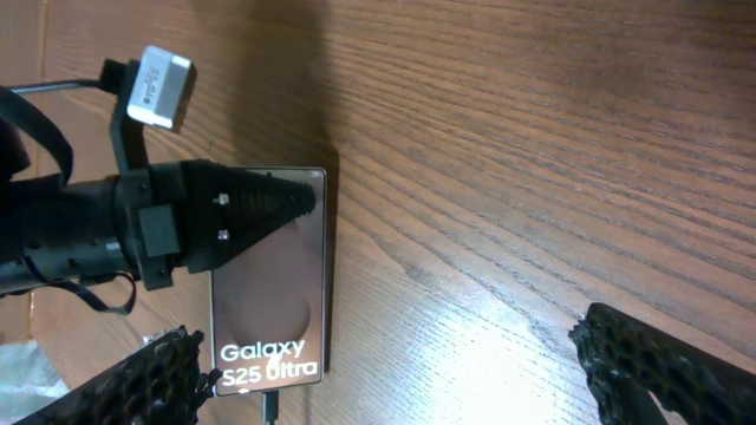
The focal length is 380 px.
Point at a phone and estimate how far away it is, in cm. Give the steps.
Position in the image: (274, 283)
Edges: (210, 280), (327, 280)
Size in the image = 327 − 210 = 117 px
True size ≈ 7.8 cm
Distance from the camera = focal length × true size ÷ size in the image = 380 × 7.8 ÷ 117 = 25.3 cm
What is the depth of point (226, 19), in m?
0.334
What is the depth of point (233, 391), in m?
0.261
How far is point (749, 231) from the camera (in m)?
0.157
